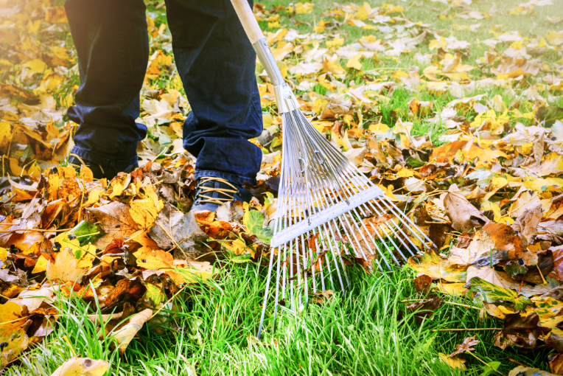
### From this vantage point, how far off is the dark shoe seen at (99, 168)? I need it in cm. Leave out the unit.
140.4

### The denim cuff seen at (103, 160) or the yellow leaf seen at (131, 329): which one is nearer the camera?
yellow leaf

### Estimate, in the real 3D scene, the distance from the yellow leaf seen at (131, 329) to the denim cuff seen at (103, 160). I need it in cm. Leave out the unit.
71.3

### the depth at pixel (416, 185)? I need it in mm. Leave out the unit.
1170

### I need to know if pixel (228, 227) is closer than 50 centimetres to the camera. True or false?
false

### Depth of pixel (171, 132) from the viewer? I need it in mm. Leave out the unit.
1692

